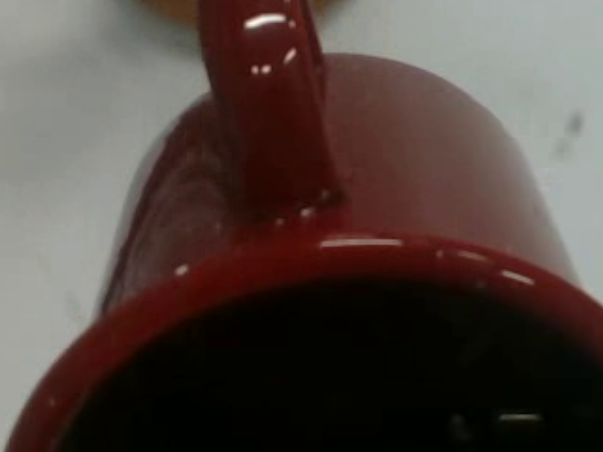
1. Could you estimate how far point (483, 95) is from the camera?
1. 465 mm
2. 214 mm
1. 465 mm
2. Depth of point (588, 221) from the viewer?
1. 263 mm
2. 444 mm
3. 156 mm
2. 444 mm
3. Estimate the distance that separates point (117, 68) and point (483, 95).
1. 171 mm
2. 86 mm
1. 171 mm
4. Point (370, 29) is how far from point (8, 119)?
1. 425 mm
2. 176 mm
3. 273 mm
2. 176 mm
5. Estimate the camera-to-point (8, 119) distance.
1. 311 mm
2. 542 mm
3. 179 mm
2. 542 mm
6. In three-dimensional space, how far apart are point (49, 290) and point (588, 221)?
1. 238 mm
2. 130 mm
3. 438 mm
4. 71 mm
1. 238 mm
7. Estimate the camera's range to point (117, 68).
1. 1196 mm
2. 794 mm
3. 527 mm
3. 527 mm
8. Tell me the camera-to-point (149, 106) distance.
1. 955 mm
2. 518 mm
2. 518 mm
